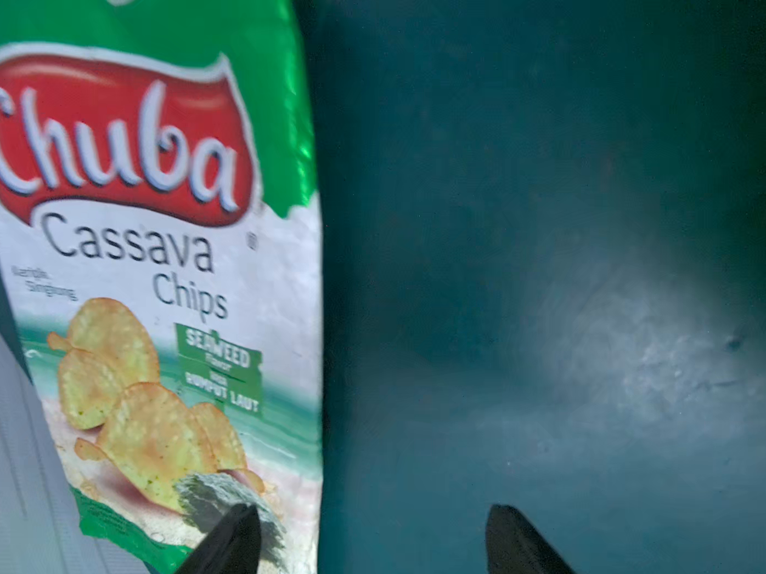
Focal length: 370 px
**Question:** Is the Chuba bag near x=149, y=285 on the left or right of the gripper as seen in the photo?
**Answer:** left

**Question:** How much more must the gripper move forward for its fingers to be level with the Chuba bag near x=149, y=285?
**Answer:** 8.4 centimeters

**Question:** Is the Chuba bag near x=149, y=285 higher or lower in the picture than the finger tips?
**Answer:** higher

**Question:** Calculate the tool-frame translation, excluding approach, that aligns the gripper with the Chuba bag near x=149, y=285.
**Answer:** 9.5 centimeters left / 2.9 centimeters up

